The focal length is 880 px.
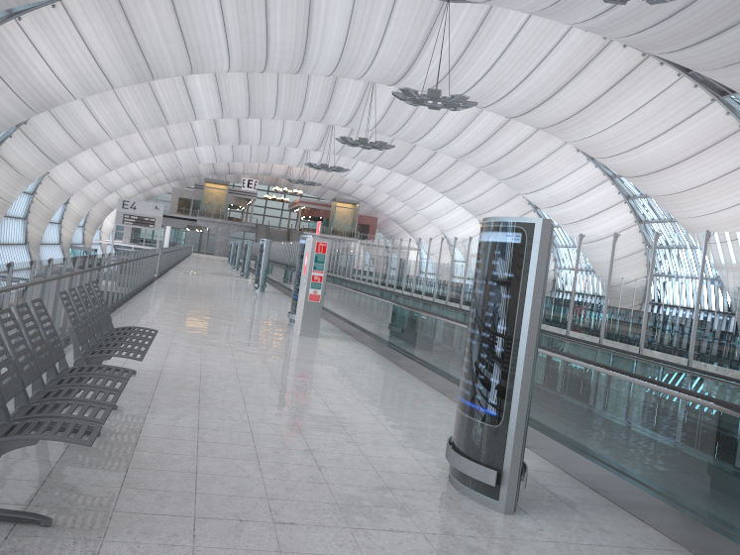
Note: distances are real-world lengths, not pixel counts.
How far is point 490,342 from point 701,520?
5.45 feet

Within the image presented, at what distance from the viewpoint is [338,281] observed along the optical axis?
2908 centimetres

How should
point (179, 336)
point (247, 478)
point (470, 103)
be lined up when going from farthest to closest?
point (470, 103) > point (179, 336) > point (247, 478)

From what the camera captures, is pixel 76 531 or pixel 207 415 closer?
pixel 76 531

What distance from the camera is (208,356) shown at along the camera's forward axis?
1144 centimetres

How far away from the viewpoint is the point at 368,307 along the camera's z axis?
55.0 feet

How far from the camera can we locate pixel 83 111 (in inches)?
2323

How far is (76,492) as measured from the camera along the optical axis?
4881 millimetres

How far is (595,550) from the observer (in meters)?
5.02

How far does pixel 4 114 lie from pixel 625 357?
41.4 metres

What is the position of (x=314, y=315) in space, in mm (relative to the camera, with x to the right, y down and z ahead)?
(-1014, 696, 16187)

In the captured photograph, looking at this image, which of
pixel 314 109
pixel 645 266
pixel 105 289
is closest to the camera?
pixel 645 266

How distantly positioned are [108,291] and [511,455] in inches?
458

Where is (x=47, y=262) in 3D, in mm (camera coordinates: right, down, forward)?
(-3320, -161, 9149)

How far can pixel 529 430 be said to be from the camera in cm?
793

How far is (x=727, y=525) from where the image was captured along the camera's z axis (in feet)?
16.7

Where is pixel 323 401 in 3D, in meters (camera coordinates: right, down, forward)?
(-0.47, 1.26, 9.00)

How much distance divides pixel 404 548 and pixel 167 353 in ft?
23.6

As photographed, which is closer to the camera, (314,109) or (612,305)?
(612,305)

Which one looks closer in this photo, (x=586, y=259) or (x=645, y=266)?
(x=645, y=266)

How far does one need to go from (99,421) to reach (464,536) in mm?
2081

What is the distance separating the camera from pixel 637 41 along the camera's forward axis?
3411 cm

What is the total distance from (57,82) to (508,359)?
42225 millimetres
